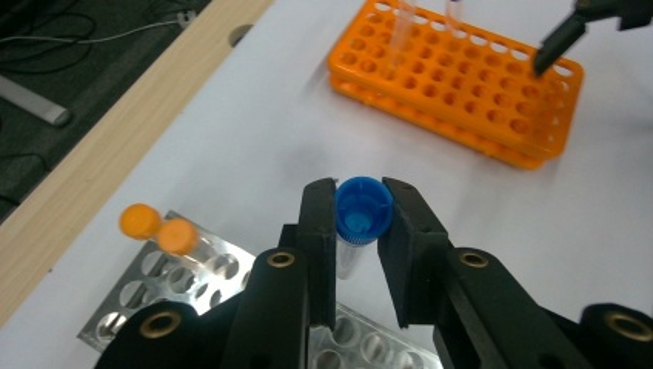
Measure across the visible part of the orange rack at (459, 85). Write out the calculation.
Physical size: about 24.0 cm
Edges: (340, 40), (570, 123)
Size in pixels = sqrt((570 - 340)^2 + (123 - 40)^2) = 245 px
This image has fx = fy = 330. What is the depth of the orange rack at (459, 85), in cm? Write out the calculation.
Depth = focal length * physical size / size in pixels = 330 * 24.0 / 245 = 32.3 cm
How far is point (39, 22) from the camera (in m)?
1.371
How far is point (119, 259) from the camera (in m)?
0.313
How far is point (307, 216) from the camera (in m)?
0.084
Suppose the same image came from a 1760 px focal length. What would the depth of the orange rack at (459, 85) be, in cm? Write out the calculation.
Depth = focal length * physical size / size in pixels = 1760 * 24.0 / 245 = 172.4 cm
